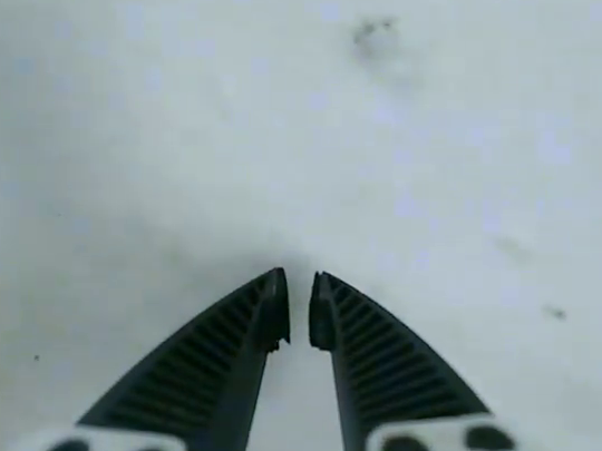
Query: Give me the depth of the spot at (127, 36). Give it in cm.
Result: 11.4 cm
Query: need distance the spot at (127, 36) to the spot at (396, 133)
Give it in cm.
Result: 6.6 cm
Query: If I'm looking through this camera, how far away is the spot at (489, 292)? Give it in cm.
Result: 14.0 cm
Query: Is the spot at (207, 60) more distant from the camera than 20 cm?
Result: No
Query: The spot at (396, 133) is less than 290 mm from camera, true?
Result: Yes
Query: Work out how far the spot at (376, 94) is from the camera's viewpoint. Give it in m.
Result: 0.118 m
